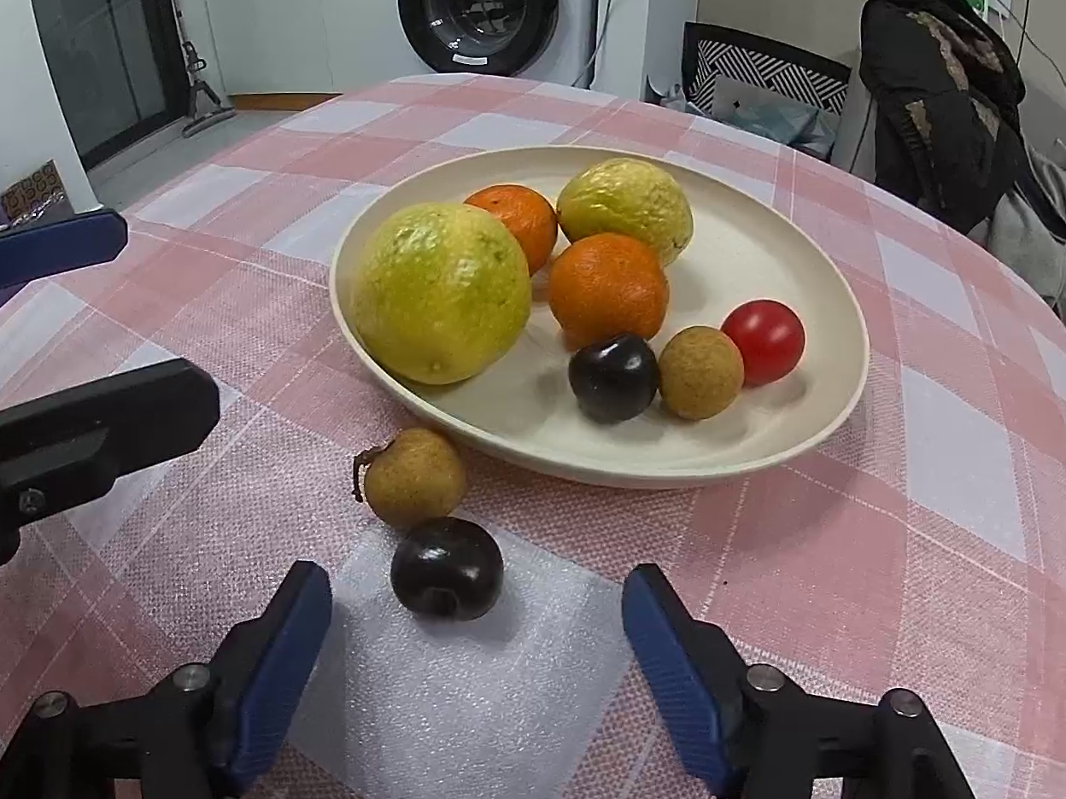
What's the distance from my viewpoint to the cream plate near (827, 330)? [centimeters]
16.1 cm
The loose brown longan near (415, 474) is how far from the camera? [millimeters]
123 mm
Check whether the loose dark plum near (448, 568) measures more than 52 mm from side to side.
No
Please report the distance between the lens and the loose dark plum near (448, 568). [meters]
0.110 m
